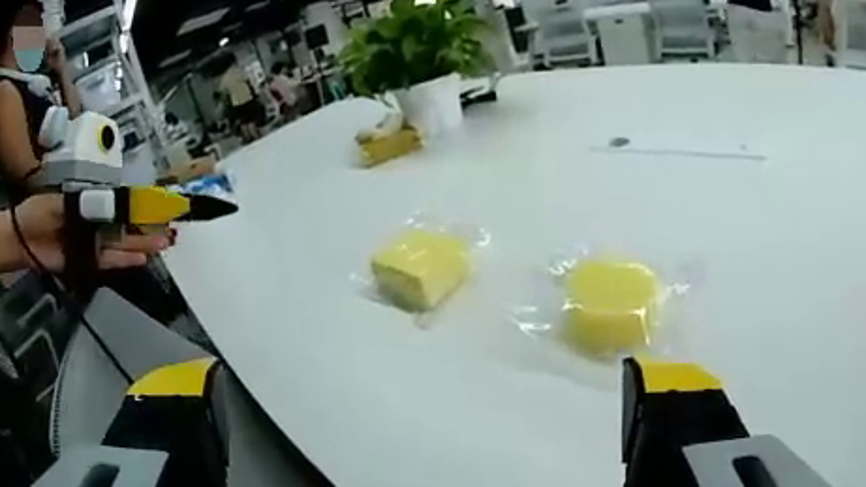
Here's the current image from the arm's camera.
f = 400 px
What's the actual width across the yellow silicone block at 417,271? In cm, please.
Maybe 9.3 centimeters.
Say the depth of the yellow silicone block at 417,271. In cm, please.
The depth is 37.8 centimeters.
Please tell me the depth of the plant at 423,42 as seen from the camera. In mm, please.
Looks like 805 millimeters.
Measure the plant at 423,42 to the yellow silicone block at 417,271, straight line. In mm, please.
approx 583 millimeters
